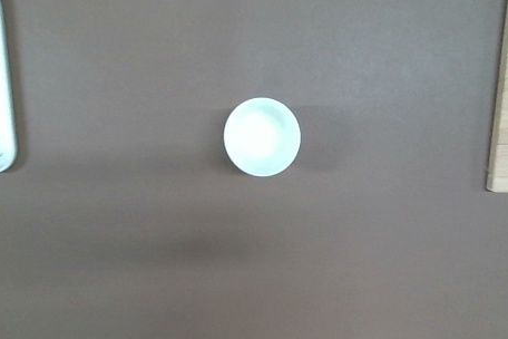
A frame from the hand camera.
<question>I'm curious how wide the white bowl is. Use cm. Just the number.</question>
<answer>7.5</answer>
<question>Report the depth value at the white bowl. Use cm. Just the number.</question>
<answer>43.4</answer>
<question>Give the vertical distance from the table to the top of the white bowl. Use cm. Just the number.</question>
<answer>8.2</answer>
